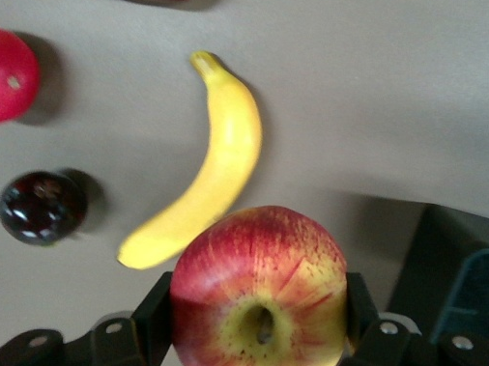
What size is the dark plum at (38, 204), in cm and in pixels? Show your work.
Physical span ≈ 5.7 cm
Opposite edges: (15, 180), (68, 234)
Span in pixels = √((68 − 15)² + (234 − 180)²) = 76 px
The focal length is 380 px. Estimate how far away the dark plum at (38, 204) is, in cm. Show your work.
Depth = focal length × physical span / span in pixels = 380 × 5.7 / 76 = 28.5 cm
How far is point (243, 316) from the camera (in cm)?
13.1
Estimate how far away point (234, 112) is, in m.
0.273
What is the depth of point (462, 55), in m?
0.286
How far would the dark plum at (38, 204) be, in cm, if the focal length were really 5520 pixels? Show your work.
Depth = focal length × physical span / span in pixels = 5520 × 5.7 / 76 = 414.0 cm
